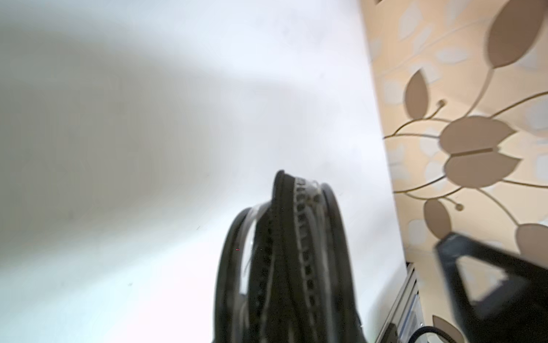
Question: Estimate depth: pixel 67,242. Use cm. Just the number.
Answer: 15.0

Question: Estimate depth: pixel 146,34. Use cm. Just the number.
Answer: 19.6

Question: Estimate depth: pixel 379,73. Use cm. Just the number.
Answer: 61.7

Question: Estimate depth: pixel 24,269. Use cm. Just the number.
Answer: 13.7

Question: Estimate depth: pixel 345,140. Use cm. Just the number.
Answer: 42.6

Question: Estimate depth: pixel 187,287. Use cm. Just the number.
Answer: 19.7

